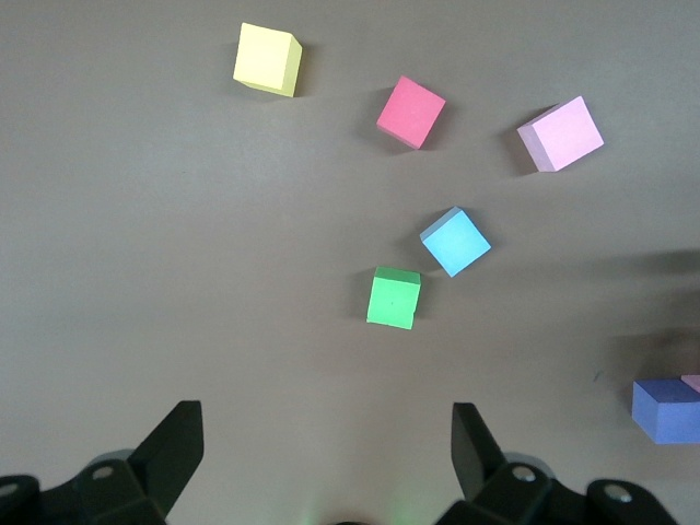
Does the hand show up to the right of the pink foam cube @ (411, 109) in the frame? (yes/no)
no
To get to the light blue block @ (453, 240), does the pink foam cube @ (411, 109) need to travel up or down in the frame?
down
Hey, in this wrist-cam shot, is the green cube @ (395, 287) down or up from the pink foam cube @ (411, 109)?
down
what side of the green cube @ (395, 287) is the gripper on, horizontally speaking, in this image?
left
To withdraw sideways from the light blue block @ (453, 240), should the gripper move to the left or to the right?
left
